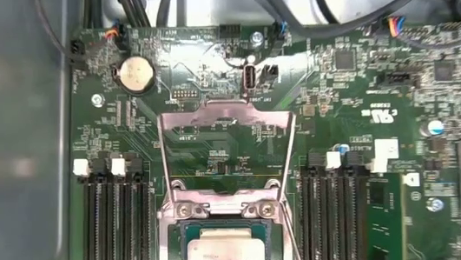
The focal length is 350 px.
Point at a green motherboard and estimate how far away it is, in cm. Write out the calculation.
Pixel: (378, 110)
Opposite edges: (70, 183), (458, 186)
Span in pixels = √((458 − 70)² + (186 − 183)²) = 388 px
True span ≈ 22.5 cm
Distance from the camera = focal length × true span / span in pixels = 350 × 22.5 / 388 = 20.3 cm
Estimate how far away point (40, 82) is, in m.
0.174
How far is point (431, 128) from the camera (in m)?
0.192
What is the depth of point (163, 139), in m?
0.200
